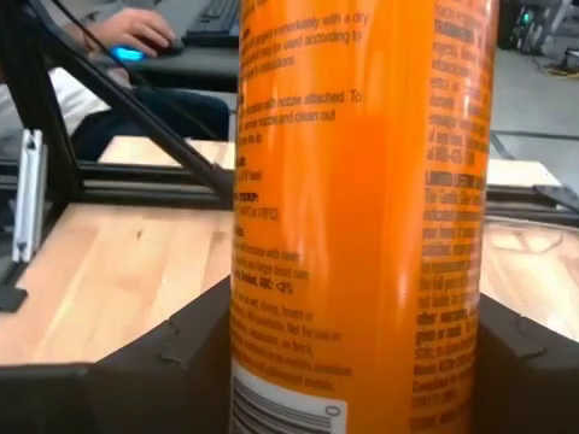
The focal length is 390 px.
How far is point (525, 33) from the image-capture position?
13.850 ft

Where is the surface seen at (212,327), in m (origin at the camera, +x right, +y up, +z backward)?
(-0.014, -0.020, -0.071)

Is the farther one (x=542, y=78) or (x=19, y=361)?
(x=542, y=78)

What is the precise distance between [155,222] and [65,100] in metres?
0.746

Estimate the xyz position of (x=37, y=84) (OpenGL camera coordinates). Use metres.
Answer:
(-0.274, 0.144, -0.426)

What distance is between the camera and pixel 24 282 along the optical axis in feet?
1.378

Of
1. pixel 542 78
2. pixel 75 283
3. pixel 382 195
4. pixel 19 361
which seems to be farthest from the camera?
pixel 542 78

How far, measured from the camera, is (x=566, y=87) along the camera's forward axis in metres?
3.541

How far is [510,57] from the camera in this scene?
411.7 cm

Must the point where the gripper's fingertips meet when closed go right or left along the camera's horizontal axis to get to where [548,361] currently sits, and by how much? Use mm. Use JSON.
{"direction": "right", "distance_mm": 28}

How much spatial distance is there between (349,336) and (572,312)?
1.657ft

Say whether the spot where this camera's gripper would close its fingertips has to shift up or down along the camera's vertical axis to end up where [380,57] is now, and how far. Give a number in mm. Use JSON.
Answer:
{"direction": "up", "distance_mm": 44}

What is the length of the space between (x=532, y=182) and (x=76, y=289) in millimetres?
687

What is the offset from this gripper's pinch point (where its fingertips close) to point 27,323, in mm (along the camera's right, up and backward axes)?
(-271, -86, -275)

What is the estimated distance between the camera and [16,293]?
401mm

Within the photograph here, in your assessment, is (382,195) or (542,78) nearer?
(382,195)

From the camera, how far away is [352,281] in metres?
0.061

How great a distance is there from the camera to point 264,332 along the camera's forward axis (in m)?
0.068

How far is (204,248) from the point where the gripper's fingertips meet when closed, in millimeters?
389

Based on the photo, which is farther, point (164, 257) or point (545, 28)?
point (545, 28)

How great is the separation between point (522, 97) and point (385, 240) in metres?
3.923

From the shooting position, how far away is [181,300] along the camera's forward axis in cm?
41.9

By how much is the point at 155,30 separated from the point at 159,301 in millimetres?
597

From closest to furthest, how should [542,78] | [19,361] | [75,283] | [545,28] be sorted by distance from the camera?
[19,361], [75,283], [542,78], [545,28]

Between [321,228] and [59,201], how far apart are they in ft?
1.785

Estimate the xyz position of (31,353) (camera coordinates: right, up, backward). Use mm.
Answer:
(-239, -127, -360)

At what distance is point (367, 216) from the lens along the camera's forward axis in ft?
0.200
